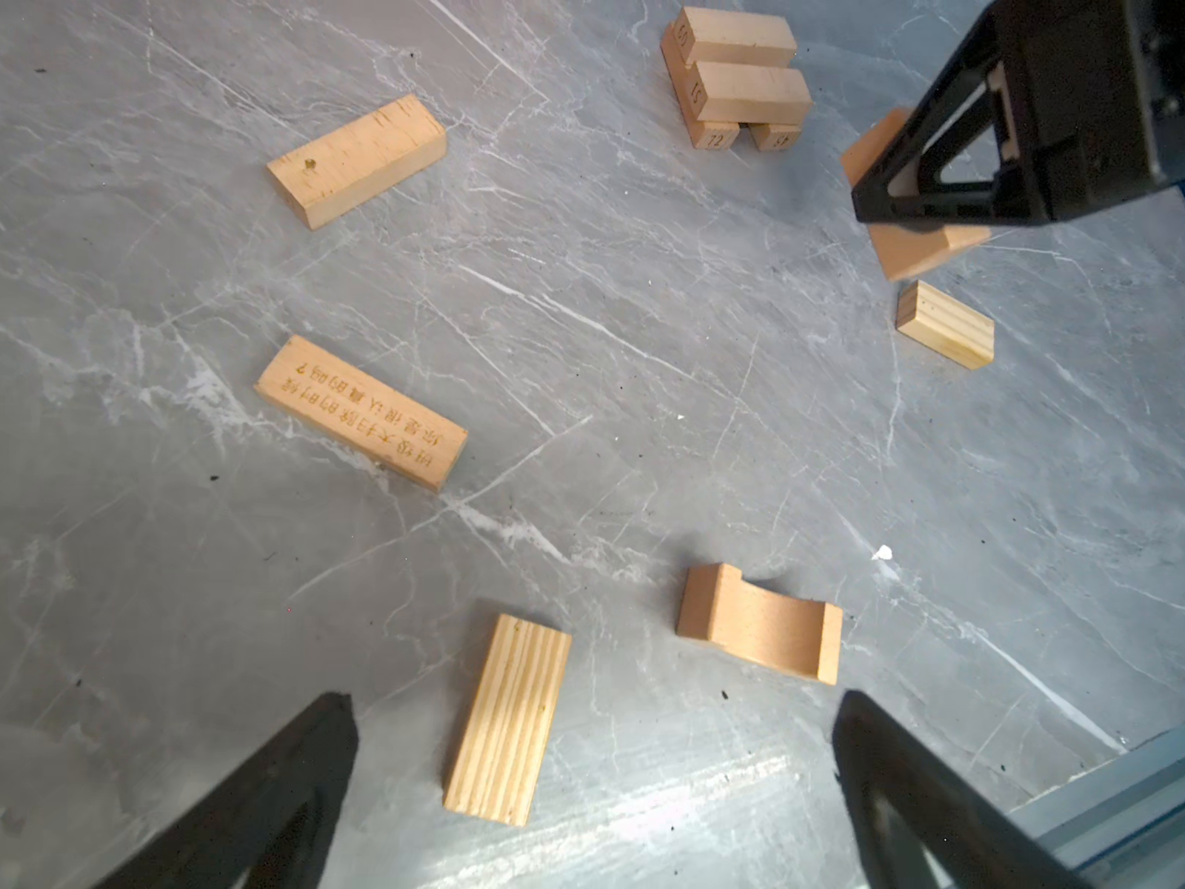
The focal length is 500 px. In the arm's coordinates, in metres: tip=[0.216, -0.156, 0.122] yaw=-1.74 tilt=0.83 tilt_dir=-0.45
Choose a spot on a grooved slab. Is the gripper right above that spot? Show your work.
Grooved slab: pixel (506, 720)
Where the gripper would land: (512, 671)
Error right in the picture: about -0.001 m
Error up in the picture: about -0.014 m
Picture right, in the arm's axes = (cos(yaw), sin(yaw)) = (cos(-1.74), sin(-1.74)) = (-0.168, -0.986)
Picture up, in the arm's axes = (-sin(yaw), cos(yaw)) = (0.986, -0.168)
Move = error right * picture right + error up * picture up = -0.001 * (-0.168, -0.986) + (-0.014) * (0.986, -0.168) = (-0.014, 0.003) m
New position = tip + move = (0.216, -0.156) + (-0.014, 0.003) = (0.202, -0.153) m
Distance to move = sqrt((-0.014)^2 + 0.003^2) = 0.014 m
Lined up (within 0.02 m)? 0.014 < 0.02, so yes
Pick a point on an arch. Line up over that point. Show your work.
Arch: pixel (758, 631)
Where the gripper would land: (512, 671)
Error right in the picture: about 0.109 m
Error up in the picture: about 0.011 m
Picture right, in the arm's axes = (cos(yaw), sin(yaw)) = (cos(-1.74), sin(-1.74)) = (-0.168, -0.986)
Picture up, in the arm's axes = (-sin(yaw), cos(yaw)) = (0.986, -0.168)
Move = error right * picture right + error up * picture up = 0.109 * (-0.168, -0.986) + 0.011 * (0.986, -0.168) = (-0.007, -0.109) m
New position = tip + move = (0.216, -0.156) + (-0.007, -0.109) = (0.209, -0.265) m
Distance to move = sqrt((-0.007)^2 + (-0.109)^2) = 0.109 m
Already lined up (within 0.02 m)? 0.109 >= 0.02, so no
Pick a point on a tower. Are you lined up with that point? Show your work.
Tower: pixel (736, 75)
Where the gripper would land: (512, 671)
Error right in the picture: about 0.110 m
Error up in the picture: about 0.291 m
Picture right, in the arm's axes = (cos(yaw), sin(yaw)) = (cos(-1.74), sin(-1.74)) = (-0.168, -0.986)
Picture up, in the arm's axes = (-sin(yaw), cos(yaw)) = (0.986, -0.168)
Move = error right * picture right + error up * picture up = 0.110 * (-0.168, -0.986) + 0.291 * (0.986, -0.168) = (0.268, -0.157) m
New position = tip + move = (0.216, -0.156) + (0.268, -0.157) = (0.484, -0.313) m
Distance to move = sqrt(0.268^2 + (-0.157)^2) = 0.311 m
Lined up (within 0.02 m)? 0.311 >= 0.02, so no
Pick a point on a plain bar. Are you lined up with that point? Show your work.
Plain bar: pixel (358, 161)
Where the gripper would land: (512, 671)
Error right in the picture: about -0.077 m
Error up in the picture: about 0.196 m
Picture right, in the arm's axes = (cos(yaw), sin(yaw)) = (cos(-1.74), sin(-1.74)) = (-0.168, -0.986)
Picture up, in the arm's axes = (-sin(yaw), cos(yaw)) = (0.986, -0.168)
Move = error right * picture right + error up * picture up = -0.077 * (-0.168, -0.986) + 0.196 * (0.986, -0.168) = (0.206, 0.043) m
New position = tip + move = (0.216, -0.156) + (0.206, 0.043) = (0.422, -0.113) m
Distance to move = sqrt(0.206^2 + 0.043^2) = 0.210 m
Lined up (within 0.02 m)? 0.210 >= 0.02, so no
